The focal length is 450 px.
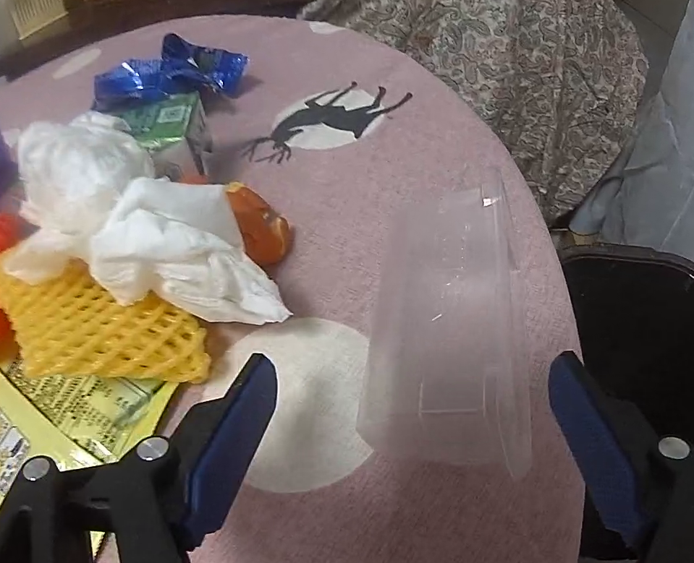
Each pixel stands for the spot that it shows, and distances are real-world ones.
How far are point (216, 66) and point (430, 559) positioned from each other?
31.7cm

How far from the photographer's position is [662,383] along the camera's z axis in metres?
0.399

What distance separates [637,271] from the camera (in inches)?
14.69

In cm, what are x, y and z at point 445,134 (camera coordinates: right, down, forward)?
(5.6, -8.6, 24.5)

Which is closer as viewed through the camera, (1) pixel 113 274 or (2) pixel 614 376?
(1) pixel 113 274

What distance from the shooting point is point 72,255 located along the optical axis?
13.6 centimetres

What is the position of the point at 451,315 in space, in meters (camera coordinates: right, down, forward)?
(0.040, 0.014, 0.171)

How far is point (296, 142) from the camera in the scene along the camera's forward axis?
25.4 centimetres

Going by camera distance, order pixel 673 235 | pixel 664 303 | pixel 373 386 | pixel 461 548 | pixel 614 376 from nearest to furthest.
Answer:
pixel 461 548, pixel 373 386, pixel 664 303, pixel 673 235, pixel 614 376

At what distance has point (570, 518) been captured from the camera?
0.380 feet

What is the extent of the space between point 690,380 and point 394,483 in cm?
39.2

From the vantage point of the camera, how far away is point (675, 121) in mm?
409

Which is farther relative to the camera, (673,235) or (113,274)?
(673,235)

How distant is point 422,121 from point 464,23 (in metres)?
0.443

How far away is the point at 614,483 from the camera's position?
6.7 cm

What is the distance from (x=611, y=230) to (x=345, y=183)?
0.581 metres

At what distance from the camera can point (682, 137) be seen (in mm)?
394

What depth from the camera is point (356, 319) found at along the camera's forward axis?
175 millimetres

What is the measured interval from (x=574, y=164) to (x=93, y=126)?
83.3 centimetres

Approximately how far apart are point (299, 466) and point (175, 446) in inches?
2.70

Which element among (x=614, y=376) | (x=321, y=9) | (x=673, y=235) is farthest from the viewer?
(x=321, y=9)

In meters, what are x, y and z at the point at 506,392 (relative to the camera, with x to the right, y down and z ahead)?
(0.055, 0.040, 0.147)

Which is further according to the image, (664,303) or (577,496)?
(664,303)
